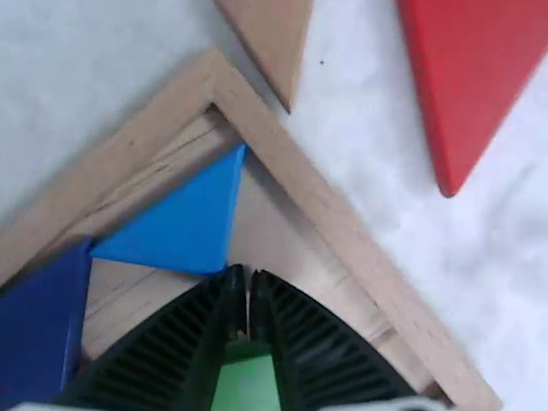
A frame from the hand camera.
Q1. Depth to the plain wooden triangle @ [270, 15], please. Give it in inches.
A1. 4.2 in

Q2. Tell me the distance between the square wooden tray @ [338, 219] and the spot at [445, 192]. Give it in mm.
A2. 28 mm

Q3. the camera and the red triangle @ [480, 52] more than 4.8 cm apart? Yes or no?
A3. yes

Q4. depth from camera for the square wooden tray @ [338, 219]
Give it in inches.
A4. 4.7 in

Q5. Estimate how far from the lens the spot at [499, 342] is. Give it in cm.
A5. 13.1 cm

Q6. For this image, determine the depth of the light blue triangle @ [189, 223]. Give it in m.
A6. 0.115 m

